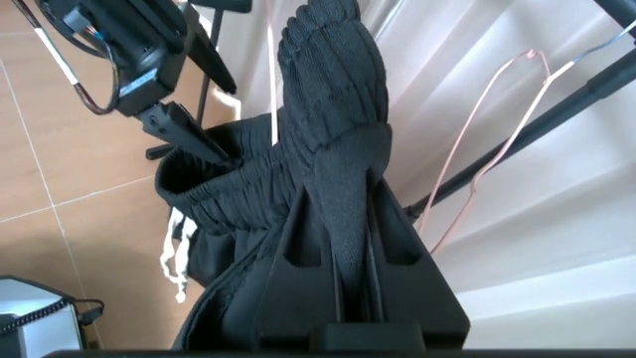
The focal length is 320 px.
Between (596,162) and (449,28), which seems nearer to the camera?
(596,162)

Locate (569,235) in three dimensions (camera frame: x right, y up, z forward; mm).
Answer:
(475, -100, 582)

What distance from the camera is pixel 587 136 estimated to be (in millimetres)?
518

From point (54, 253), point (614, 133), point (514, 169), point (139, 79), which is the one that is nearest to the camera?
point (139, 79)

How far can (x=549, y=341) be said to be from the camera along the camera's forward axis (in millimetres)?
675

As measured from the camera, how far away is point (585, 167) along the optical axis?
53.8cm

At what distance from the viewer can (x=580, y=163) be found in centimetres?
54.1

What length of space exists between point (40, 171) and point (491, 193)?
1.421 meters

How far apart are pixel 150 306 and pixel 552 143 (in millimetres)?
1203

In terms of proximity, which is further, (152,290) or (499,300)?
(152,290)

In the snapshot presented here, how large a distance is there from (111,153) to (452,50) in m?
1.250

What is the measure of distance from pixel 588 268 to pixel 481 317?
311mm

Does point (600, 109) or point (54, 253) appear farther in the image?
point (54, 253)

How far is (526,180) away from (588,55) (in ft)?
0.785

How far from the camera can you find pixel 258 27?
3.790 ft

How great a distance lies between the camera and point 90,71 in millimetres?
1379

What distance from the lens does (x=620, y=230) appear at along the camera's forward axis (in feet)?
1.699

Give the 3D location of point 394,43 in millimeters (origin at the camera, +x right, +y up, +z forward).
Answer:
(193, 329, 763)

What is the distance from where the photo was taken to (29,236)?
1.030 meters

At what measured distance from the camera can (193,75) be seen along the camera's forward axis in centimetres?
161.0

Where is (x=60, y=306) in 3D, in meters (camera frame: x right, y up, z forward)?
(-0.616, -0.307, 0.774)

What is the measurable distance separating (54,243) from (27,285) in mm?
325

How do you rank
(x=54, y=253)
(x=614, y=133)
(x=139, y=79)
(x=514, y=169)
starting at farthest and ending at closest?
1. (x=54, y=253)
2. (x=514, y=169)
3. (x=614, y=133)
4. (x=139, y=79)
